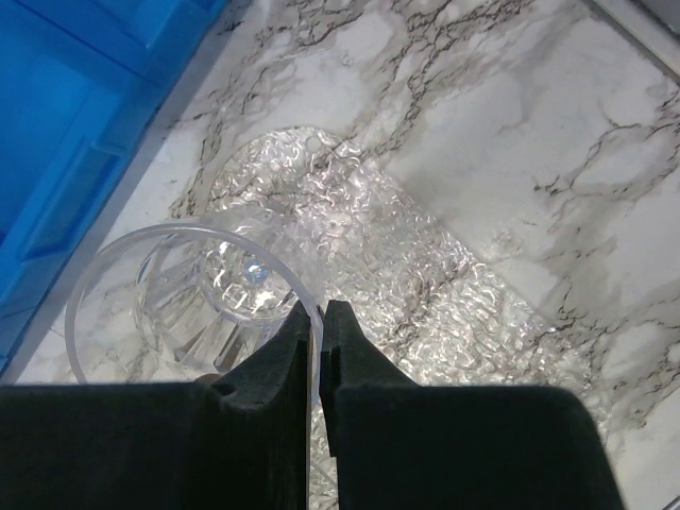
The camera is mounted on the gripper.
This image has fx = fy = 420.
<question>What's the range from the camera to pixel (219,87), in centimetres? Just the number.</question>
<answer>24.4</answer>
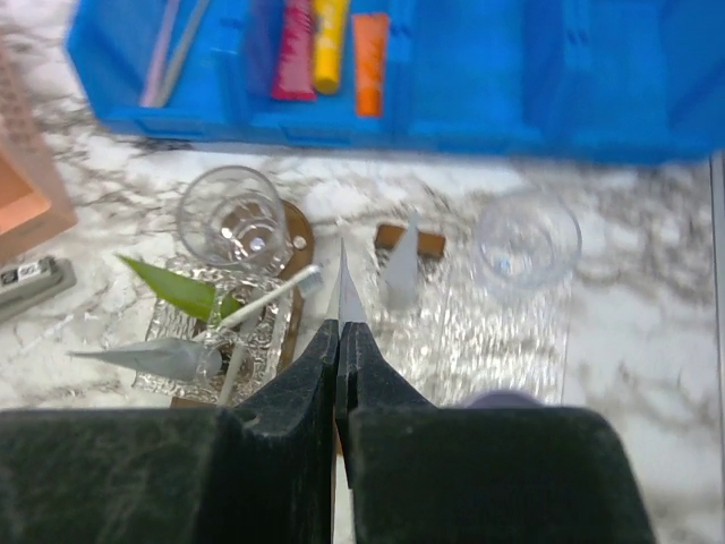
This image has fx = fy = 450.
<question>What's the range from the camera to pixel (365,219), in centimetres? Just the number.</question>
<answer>46.3</answer>
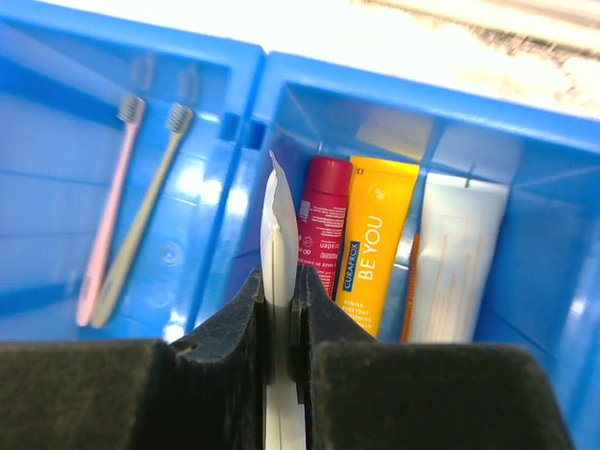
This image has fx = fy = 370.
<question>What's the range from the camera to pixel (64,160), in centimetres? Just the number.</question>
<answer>24.0</answer>
